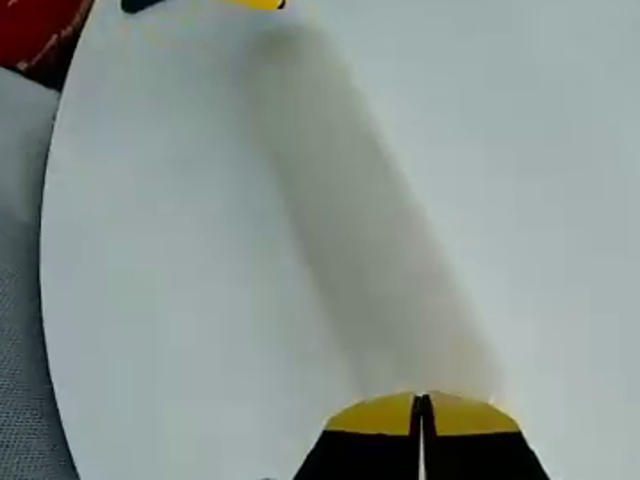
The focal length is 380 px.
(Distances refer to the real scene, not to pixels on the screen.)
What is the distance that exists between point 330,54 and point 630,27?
25.6 cm

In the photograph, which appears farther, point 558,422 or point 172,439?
point 172,439

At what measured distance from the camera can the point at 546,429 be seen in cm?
13.8

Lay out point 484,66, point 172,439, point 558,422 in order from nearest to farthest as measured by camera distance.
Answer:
point 558,422
point 172,439
point 484,66

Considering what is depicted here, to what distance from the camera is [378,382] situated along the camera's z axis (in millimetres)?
166

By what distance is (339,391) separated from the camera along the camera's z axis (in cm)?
16.8

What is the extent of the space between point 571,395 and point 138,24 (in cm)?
48.2

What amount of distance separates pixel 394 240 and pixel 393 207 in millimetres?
18

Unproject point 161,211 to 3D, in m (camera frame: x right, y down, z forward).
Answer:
(-0.103, -0.017, 0.227)

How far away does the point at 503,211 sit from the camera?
0.177 metres

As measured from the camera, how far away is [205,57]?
0.271 metres

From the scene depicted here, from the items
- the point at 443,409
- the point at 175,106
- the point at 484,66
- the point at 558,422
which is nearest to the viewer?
the point at 443,409

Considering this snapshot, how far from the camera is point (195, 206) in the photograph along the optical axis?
22.1 centimetres

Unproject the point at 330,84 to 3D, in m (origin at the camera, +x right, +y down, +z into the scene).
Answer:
(0.004, -0.099, 0.230)

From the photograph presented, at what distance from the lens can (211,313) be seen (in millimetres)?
197

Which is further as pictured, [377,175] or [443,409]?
[377,175]

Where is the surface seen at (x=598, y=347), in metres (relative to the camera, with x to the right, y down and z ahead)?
(0.132, 0.055, 0.142)

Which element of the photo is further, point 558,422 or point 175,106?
point 175,106

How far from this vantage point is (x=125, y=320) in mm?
209

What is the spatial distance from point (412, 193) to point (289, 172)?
7.1cm

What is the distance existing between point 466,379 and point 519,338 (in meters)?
0.032

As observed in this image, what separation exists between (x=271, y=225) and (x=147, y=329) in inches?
3.88

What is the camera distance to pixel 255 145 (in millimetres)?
226
